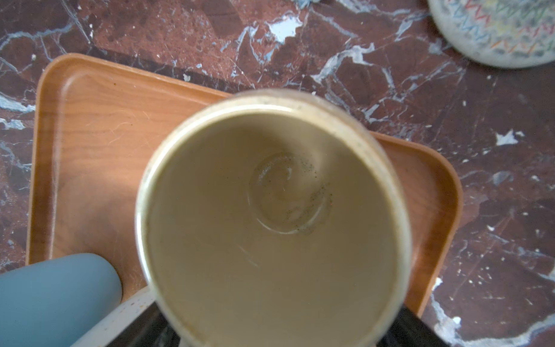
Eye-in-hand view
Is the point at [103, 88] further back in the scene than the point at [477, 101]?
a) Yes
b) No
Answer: a) Yes
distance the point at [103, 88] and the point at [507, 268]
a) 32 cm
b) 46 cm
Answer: a) 32 cm
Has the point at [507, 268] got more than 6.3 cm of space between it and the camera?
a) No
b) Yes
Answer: b) Yes
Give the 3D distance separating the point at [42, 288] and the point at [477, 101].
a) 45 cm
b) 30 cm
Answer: b) 30 cm
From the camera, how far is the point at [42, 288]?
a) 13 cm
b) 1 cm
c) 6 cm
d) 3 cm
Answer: a) 13 cm
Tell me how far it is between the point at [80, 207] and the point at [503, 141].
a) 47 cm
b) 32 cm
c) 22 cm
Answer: b) 32 cm
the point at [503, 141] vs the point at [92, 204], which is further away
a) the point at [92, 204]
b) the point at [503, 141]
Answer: a) the point at [92, 204]
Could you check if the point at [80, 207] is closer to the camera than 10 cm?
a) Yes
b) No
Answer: b) No
